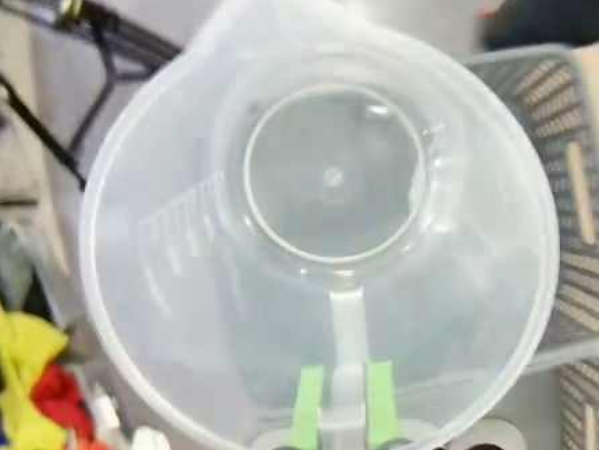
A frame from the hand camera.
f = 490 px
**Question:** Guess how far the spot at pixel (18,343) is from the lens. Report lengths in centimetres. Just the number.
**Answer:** 127.1

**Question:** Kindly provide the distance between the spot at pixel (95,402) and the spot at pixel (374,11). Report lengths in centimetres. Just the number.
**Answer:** 142.9

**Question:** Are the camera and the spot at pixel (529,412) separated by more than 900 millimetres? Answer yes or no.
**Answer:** no

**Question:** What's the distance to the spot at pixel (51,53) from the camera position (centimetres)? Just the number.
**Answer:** 146.6

